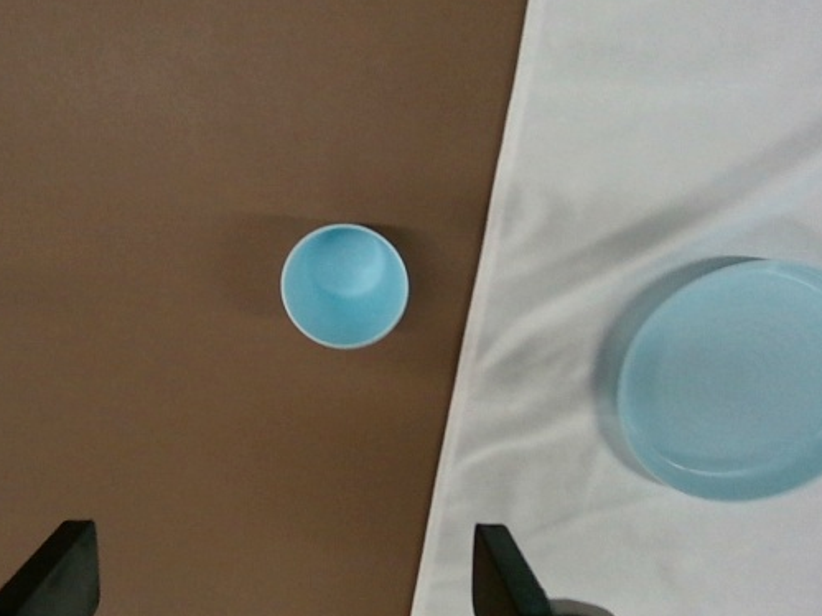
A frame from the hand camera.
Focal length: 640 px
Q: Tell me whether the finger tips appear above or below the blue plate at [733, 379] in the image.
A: In the image, the finger tips are below the blue plate at [733, 379].
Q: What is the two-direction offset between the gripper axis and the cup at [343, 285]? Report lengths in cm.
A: Move 2.3 cm right and 5.9 cm up.
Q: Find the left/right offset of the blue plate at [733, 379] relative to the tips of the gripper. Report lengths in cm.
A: Around 31.0 cm right.
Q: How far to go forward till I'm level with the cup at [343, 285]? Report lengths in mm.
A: Estimated 305 mm.
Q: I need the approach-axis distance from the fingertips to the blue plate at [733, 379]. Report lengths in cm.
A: The blue plate at [733, 379]: 30.1 cm.
